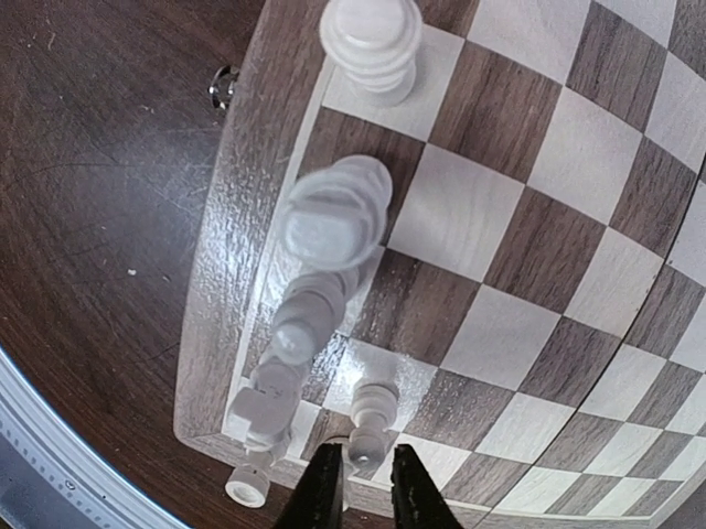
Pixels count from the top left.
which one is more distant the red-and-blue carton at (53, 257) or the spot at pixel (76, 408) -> I don't see a red-and-blue carton.
Work out how far the spot at pixel (342, 402) is from the camera's viewpoint. Give it in cm. Round it. -> 12 cm
Point to a cream pawn. -> (371, 432)
Can you see the board? (yes/no) -> yes
